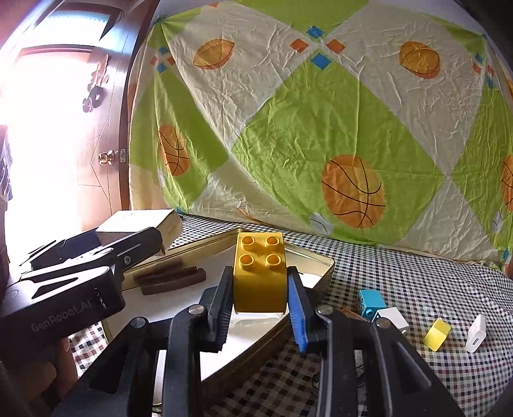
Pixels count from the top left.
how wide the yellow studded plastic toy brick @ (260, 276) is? 0.031 m.
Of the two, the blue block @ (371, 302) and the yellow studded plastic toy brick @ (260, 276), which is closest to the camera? The yellow studded plastic toy brick.
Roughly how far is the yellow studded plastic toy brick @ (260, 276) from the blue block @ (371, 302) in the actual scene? 0.185 m.
